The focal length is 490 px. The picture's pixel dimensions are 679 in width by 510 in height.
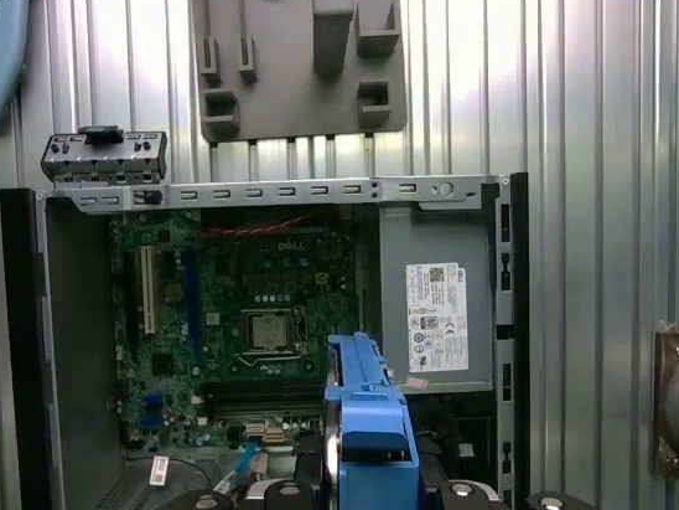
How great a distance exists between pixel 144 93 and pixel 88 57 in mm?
67

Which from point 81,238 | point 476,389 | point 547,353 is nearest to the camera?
point 476,389

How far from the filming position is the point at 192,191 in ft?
1.074

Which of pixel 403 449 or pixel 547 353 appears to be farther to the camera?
pixel 547 353

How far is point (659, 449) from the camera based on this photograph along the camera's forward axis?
518 millimetres

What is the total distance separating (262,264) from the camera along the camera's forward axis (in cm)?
48.4

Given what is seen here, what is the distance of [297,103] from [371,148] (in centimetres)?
8.6

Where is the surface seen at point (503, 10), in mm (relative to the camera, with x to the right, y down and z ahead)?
(168, -250, 508)

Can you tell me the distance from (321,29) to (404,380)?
0.275 meters

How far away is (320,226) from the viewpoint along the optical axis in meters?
0.485

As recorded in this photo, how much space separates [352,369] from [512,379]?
0.630ft

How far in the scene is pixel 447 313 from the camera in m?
0.351

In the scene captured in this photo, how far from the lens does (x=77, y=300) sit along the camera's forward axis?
38.9cm

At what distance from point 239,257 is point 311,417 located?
6.88 inches

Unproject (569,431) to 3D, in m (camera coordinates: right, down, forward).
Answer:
(0.244, 0.187, 0.517)

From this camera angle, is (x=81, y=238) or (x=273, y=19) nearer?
(x=81, y=238)

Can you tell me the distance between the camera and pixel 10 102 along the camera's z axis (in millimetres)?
486

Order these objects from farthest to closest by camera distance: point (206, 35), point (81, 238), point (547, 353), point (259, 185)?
point (547, 353) > point (206, 35) > point (81, 238) > point (259, 185)

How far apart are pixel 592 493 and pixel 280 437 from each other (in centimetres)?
34.1

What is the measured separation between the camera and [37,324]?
0.328 metres

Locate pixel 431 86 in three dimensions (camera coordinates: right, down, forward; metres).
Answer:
(0.094, -0.172, 0.506)

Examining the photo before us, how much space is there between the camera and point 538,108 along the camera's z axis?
51.1 centimetres

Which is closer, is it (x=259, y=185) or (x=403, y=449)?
(x=403, y=449)
